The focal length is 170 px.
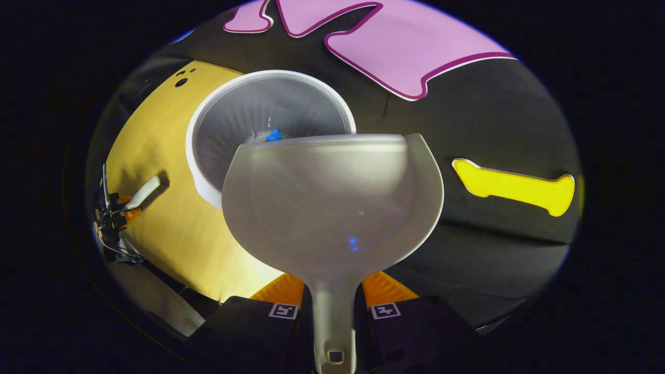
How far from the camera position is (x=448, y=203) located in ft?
1.411

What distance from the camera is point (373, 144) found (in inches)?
6.59

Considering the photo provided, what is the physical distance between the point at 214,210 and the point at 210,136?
26.2 cm

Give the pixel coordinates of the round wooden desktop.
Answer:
(155, 156)

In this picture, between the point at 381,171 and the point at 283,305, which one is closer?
the point at 283,305

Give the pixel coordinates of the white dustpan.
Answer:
(333, 208)

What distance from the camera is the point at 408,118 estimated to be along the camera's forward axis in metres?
0.207

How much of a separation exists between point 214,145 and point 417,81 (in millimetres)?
275

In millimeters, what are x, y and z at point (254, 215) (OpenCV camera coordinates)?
(-81, 28, 155)

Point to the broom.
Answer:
[146,195]

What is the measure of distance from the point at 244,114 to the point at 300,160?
0.519ft

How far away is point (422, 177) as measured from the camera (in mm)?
151

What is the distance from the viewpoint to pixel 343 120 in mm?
215

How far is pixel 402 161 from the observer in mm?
167

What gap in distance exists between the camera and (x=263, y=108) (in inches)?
9.02

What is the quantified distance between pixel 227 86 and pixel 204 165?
0.419 ft

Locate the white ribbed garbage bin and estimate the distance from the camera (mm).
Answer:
(249, 111), 219 mm

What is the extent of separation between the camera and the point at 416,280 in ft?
1.975

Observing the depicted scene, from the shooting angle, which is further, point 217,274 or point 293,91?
point 217,274

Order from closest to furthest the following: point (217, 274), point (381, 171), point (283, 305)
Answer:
point (283, 305) < point (381, 171) < point (217, 274)

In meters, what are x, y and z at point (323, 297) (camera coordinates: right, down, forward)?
(-0.006, 0.080, 0.089)
